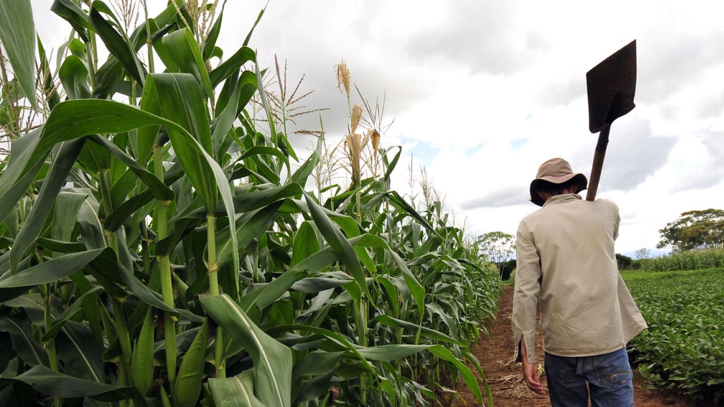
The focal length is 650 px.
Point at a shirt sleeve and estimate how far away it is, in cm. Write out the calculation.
Position in the image: (525, 295)
Edges: (520, 360), (525, 223)
Apparent size = sqrt((525 - 520)^2 + (360 - 223)^2) = 137 px
Actual size: about 61.5 cm
Depth = focal length * actual size / apparent size = 650 * 61.5 / 137 = 291.8 cm
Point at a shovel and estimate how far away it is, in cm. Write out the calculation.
Position in the image: (609, 102)
Edges: (588, 199), (621, 47)
Apparent size = sqrt((621 - 588)^2 + (199 - 47)^2) = 156 px
Actual size: about 72.4 cm
Depth = focal length * actual size / apparent size = 650 * 72.4 / 156 = 301.7 cm
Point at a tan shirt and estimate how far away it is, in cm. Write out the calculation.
Position in the image: (572, 281)
Edges: (564, 195), (579, 355)
Apparent size = sqrt((579 - 564)^2 + (355 - 195)^2) = 161 px
Actual size: about 71.3 cm
Depth = focal length * actual size / apparent size = 650 * 71.3 / 161 = 287.9 cm
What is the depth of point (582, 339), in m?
2.815
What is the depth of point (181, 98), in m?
1.439
